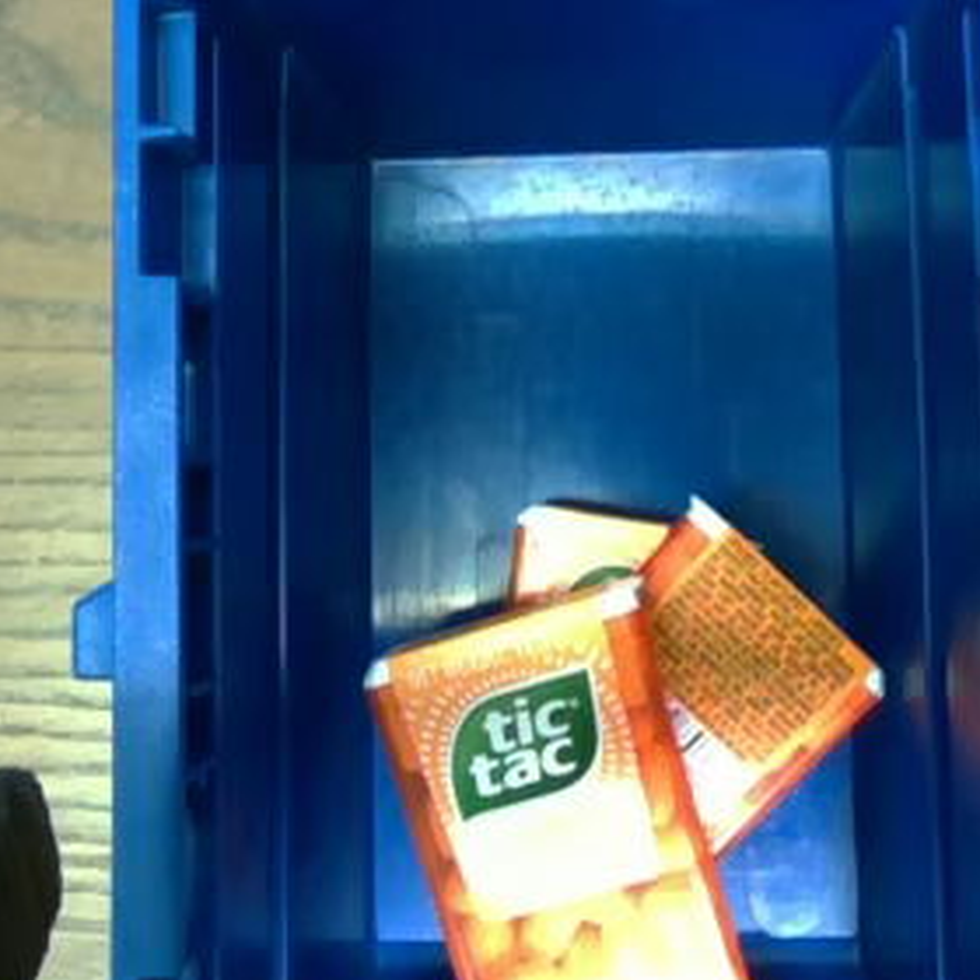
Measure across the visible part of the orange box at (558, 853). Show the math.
Actual span ≈ 3.6 cm
Edge pixels: (430, 889), (693, 816)
Apparent span = √((693 - 430)² + (889 - 816)²) = 273 px
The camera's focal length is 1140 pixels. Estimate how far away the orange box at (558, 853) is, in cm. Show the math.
Distance from the camera = focal length · actual span / apparent span = 1140 · 3.6 / 273 = 15.0 cm
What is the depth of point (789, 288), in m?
0.194
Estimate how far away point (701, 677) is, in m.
0.158
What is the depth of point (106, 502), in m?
0.201
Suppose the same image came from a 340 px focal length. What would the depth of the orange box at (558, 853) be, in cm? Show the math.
Distance from the camera = focal length · actual span / apparent span = 340 · 3.6 / 273 = 4.5 cm
